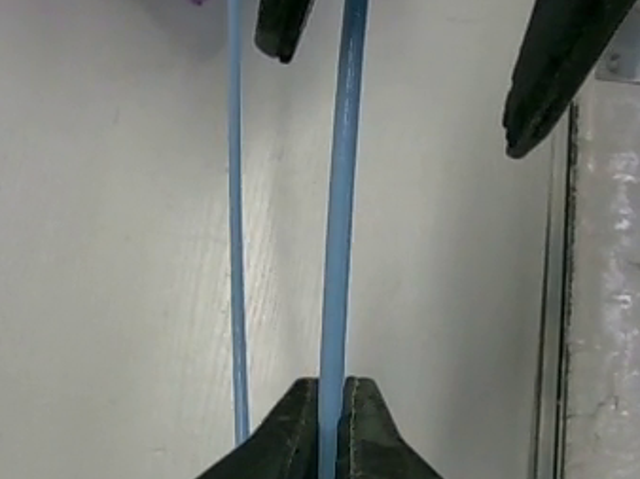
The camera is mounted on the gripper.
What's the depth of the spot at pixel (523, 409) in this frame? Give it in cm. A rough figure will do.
~41 cm.

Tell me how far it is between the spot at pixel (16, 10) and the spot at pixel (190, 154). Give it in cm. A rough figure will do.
~15 cm.

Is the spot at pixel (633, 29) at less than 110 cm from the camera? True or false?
True.

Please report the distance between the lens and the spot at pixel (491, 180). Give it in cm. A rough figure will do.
~46 cm.

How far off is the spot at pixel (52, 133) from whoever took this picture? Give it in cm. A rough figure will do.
~46 cm.

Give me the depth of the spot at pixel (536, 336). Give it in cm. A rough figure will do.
~43 cm.

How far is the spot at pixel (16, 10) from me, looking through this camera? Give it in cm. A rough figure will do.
~49 cm.

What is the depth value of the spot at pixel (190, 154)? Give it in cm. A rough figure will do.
~46 cm.

